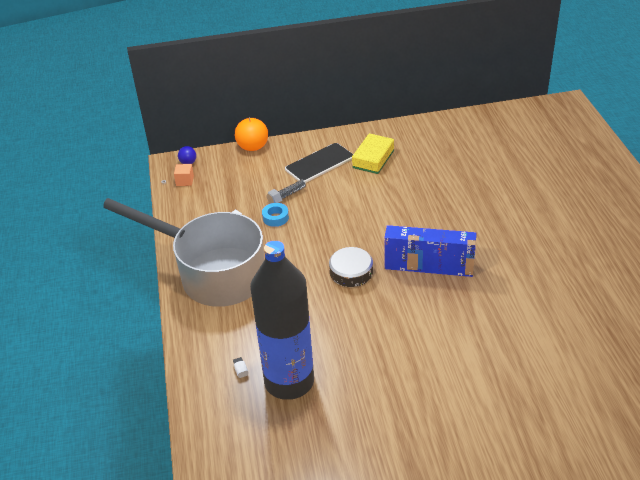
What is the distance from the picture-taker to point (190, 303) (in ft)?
5.430

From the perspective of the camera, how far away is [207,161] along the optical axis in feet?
6.546

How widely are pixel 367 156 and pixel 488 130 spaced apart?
31.9 cm

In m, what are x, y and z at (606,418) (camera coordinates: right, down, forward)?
(0.468, 0.292, 1.412)

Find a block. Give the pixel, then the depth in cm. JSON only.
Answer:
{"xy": [183, 175], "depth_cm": 191.0}

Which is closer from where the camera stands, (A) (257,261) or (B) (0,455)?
(A) (257,261)

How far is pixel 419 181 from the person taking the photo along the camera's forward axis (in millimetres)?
1901

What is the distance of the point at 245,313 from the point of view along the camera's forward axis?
162.8 cm

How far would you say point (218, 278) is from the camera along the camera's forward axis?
5.225ft

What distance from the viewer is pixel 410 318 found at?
159.8cm

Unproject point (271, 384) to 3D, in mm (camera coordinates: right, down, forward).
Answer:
(-82, 244, 1459)

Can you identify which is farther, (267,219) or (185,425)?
(267,219)

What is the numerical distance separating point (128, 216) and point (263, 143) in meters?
0.425

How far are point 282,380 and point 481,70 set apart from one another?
1.194 metres

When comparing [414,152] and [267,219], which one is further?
[414,152]

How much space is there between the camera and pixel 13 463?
2331mm

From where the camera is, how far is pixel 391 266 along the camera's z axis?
1.690 meters

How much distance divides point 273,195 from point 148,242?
124.6 centimetres

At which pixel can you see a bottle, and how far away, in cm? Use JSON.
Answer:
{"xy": [282, 325], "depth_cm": 134.9}
